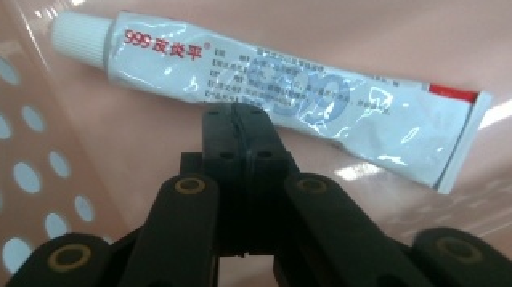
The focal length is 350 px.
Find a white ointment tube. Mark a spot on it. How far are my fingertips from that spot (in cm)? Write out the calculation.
Where the fingertips would meet: at (229, 140), depth ≈ 10.8 cm
White ointment tube: at (275, 84), depth ≈ 10.9 cm
Forward = object depth - fingertip depth = 10.9 - 10.8 = 0.1 cm
Right of the fingertips ≈ 1.4 cm
Down from the fingertips ≈ -1.8 cm
Distance = √(forward² + right² + down²) = √(0.1² + 1.4² + (-1.8)²) = 2.3 cm
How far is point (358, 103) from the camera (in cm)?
11.0
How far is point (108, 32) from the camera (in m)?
0.107
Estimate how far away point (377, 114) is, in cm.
11.1
